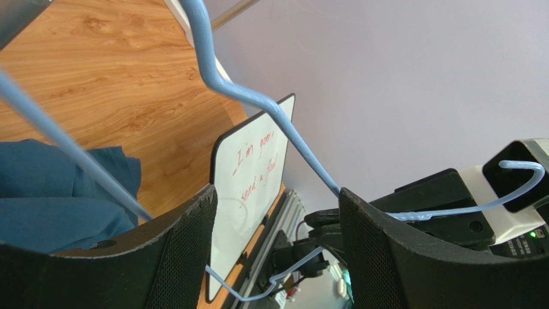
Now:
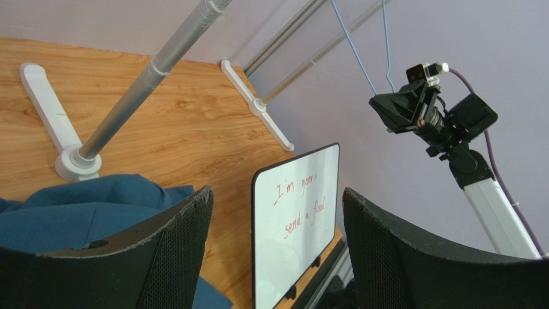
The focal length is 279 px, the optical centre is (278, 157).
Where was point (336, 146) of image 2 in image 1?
[292, 98]
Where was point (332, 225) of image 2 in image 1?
[279, 180]
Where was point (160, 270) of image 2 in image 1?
on the gripper
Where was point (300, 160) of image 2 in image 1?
[260, 118]
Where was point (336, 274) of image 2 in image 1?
[280, 229]
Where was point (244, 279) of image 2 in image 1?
hidden
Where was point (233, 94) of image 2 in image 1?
[165, 16]
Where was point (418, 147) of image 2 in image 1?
[371, 103]
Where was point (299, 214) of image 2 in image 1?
[254, 178]
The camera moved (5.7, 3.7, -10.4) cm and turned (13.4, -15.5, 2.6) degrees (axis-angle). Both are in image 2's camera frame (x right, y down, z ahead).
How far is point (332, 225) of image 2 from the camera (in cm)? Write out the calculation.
In image 1: (279, 180)
Lens distortion: small
With the camera's turn undone = (279, 180) rotated by (-13.4, 15.5, -2.6) degrees = (362, 249)
Disparity in x = 362 - 332 = 30 px
Pixels from centre = 362 - 278 = 84 px
Depth = (focal length × move right - pixels from centre × move ahead) / disparity = (279 × 5.7 - 84 × (-10.4)) / 30 = (1590.3 - (-873.6)) / 30 = 2463.9 / 30 = 82.1 cm
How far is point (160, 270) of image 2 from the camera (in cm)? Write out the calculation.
In image 1: it moves with the camera, so can't triangulate
Depth ≈ 8.4 cm
